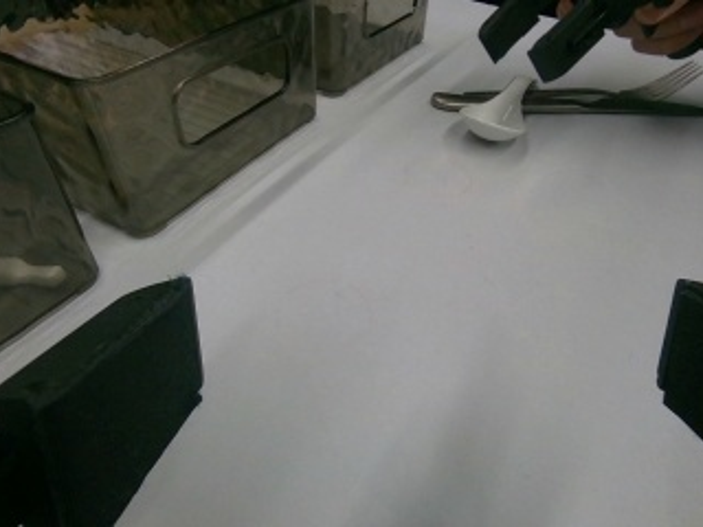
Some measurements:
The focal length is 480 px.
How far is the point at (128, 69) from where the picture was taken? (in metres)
0.189 metres
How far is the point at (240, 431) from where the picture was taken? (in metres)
0.167 metres
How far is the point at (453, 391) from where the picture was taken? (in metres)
0.179 metres
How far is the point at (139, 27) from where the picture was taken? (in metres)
0.391 metres
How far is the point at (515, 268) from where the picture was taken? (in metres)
0.225 metres
